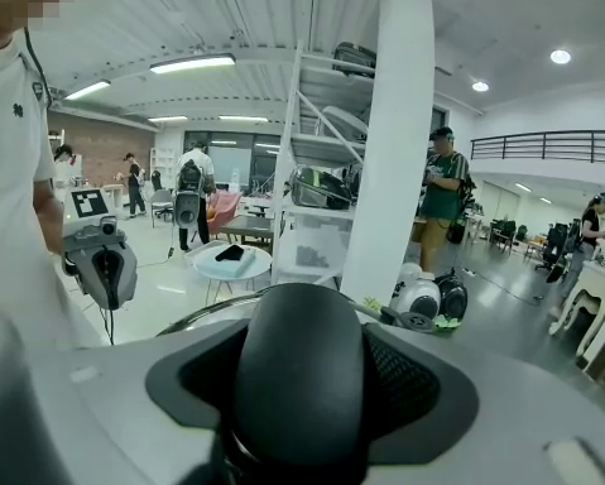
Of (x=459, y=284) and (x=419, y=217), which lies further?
(x=419, y=217)

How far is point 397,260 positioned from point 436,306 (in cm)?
43.8

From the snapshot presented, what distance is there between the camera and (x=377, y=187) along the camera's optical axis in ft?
2.787

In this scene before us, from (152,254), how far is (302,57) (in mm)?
3090

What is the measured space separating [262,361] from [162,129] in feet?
25.652

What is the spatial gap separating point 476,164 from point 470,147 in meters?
0.683

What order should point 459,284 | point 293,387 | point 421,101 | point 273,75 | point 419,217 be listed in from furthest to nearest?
point 273,75
point 419,217
point 459,284
point 421,101
point 293,387

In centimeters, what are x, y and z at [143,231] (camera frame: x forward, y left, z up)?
(329.9, 327.0, 18.9)

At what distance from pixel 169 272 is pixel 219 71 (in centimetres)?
335.9

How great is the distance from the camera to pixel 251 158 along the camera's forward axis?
5.467 metres

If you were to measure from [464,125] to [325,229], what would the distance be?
7.612 m

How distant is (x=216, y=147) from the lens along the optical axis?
212.00 inches

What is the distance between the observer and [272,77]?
2698 mm

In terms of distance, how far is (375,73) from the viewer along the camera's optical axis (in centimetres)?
81.4

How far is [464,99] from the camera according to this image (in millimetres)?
4052

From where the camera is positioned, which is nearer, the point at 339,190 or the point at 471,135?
the point at 339,190

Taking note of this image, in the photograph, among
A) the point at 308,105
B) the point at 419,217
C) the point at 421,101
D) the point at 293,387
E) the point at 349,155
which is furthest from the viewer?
the point at 419,217

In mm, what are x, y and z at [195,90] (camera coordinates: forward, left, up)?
(3224, 2426, 3341)

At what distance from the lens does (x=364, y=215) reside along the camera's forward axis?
0.937m

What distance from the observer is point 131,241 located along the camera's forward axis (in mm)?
2777

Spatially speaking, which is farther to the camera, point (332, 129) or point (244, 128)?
point (244, 128)

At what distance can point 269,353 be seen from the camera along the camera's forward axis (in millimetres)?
86

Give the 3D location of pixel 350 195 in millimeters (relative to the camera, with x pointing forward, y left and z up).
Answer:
(1236, -323, 319)
